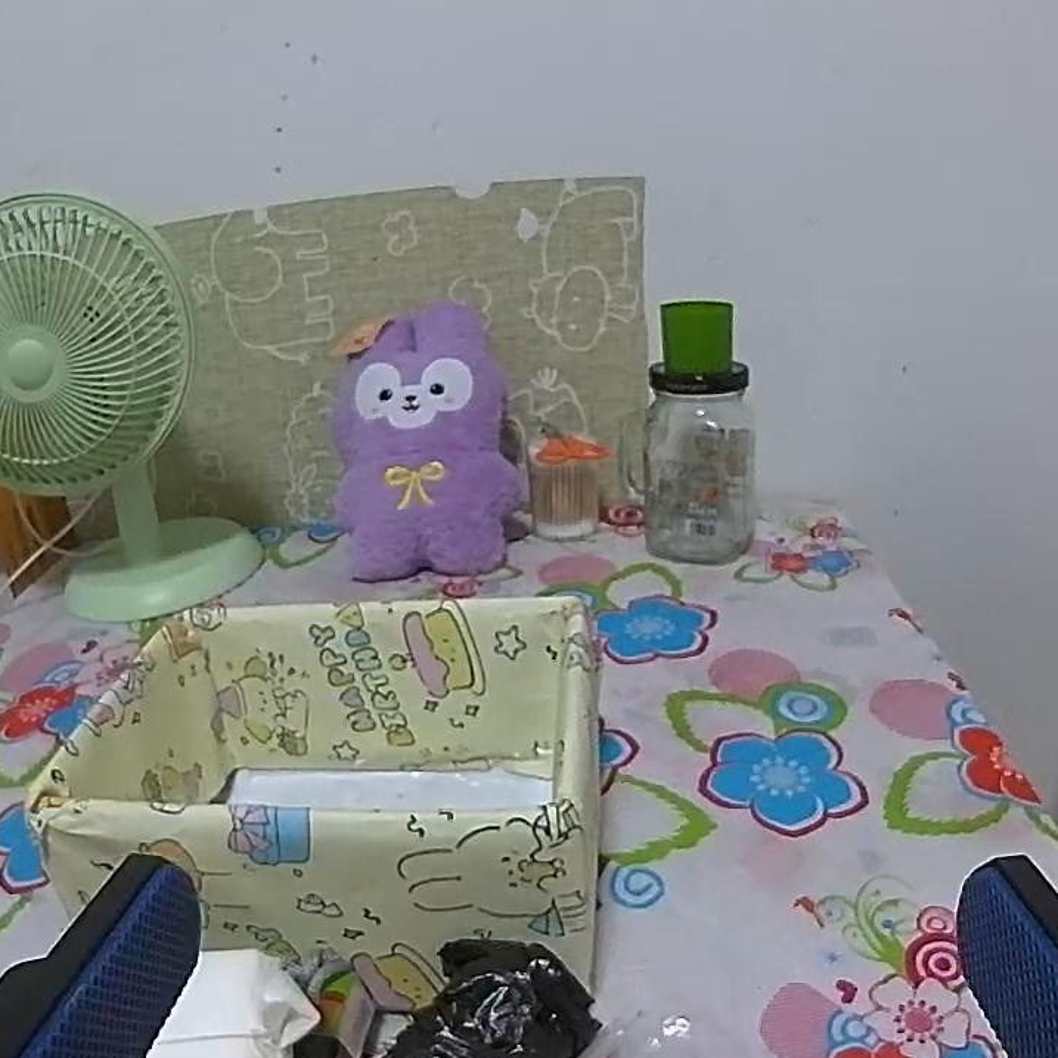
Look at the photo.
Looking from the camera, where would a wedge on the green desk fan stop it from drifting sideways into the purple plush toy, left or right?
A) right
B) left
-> A
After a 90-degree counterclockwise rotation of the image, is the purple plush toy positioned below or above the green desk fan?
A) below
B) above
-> B
